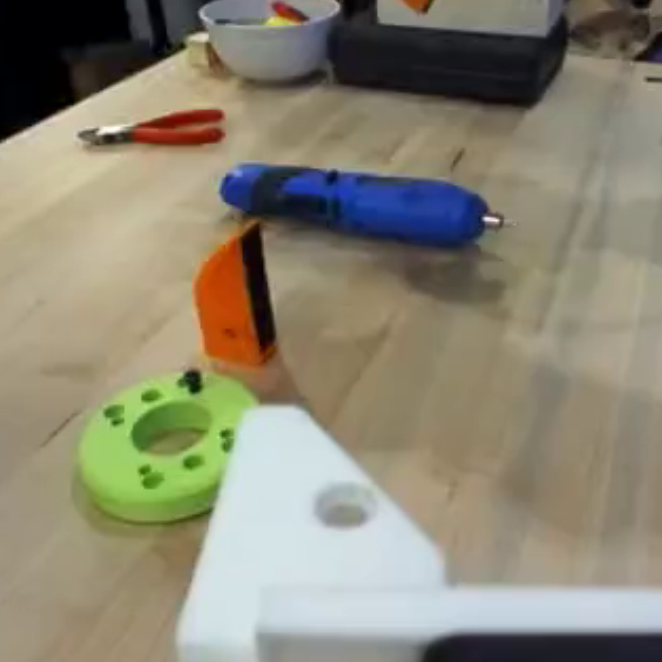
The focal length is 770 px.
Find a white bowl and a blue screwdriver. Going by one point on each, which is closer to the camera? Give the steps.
White bowl: at (273, 53), depth: about 81.1 cm
Blue screwdriver: at (429, 211), depth: about 53.3 cm
Compare the depths: 53.3 < 81.1
Closer: blue screwdriver
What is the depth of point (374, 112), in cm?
78.5
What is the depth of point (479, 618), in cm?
10.3
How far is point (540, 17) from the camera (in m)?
0.77
